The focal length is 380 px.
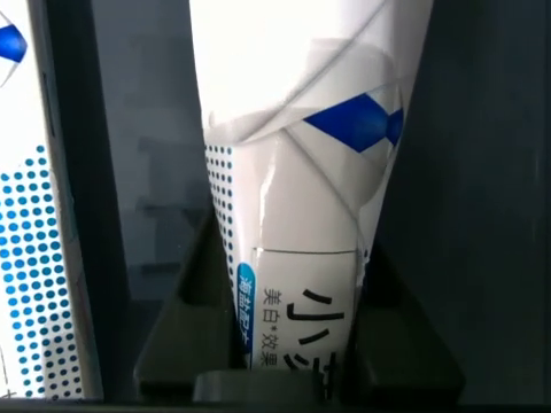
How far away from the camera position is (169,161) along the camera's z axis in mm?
126

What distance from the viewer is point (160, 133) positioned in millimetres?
124

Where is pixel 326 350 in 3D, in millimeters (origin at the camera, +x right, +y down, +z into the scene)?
(10, 29, 77)

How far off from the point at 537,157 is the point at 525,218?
0.034 m

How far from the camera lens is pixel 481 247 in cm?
20.5

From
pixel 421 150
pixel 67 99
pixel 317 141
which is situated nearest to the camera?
pixel 317 141

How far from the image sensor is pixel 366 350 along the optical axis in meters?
0.074

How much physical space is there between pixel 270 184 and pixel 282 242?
11 millimetres

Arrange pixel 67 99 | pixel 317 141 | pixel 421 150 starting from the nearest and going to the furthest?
pixel 317 141, pixel 67 99, pixel 421 150

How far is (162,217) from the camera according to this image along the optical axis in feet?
0.415

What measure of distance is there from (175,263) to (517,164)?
18.9 centimetres

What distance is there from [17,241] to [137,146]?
2.18 inches

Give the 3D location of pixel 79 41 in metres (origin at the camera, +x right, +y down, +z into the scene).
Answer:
(-0.062, -0.052, 0.112)

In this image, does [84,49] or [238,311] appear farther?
[84,49]

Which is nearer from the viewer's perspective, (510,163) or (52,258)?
(52,258)

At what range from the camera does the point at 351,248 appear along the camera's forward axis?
70 mm

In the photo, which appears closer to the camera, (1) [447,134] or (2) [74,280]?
(2) [74,280]

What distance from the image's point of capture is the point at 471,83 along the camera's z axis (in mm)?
201

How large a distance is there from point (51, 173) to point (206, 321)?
0.149 feet

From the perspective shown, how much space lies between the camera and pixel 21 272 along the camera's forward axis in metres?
0.074

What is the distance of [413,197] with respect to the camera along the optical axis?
18.9cm

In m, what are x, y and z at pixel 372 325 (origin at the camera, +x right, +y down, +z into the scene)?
(0.019, 0.025, 0.079)

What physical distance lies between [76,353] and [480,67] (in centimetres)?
21.9
